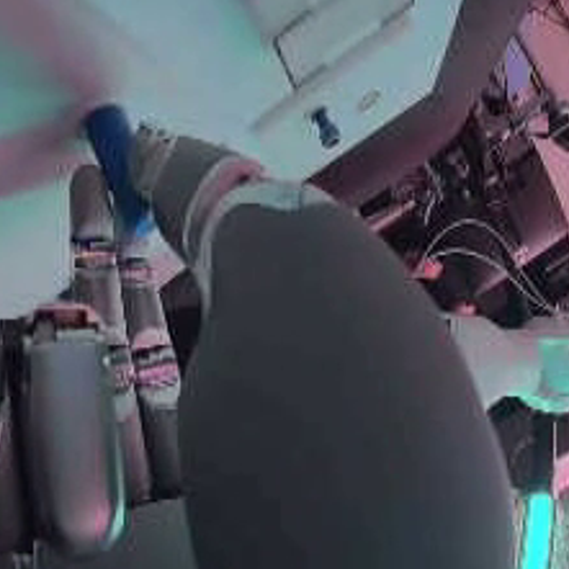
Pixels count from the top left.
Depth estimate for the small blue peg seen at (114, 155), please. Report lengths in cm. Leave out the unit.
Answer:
11.0
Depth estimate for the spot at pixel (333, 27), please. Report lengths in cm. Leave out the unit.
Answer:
13.3
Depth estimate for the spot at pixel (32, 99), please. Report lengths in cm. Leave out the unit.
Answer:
9.0
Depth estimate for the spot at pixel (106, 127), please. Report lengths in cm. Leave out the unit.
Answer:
10.9
